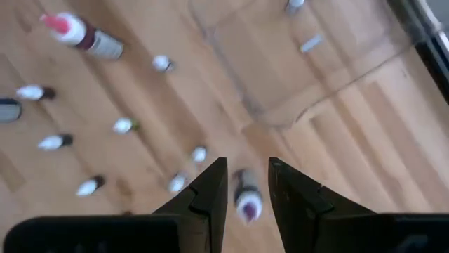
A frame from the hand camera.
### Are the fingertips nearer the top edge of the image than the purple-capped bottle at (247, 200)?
Yes.

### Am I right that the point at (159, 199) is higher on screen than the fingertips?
No.

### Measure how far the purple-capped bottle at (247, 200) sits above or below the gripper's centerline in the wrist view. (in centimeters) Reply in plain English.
Jog 10.7 cm down.

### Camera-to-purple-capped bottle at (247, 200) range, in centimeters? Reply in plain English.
Somewhere near 24.9 cm.

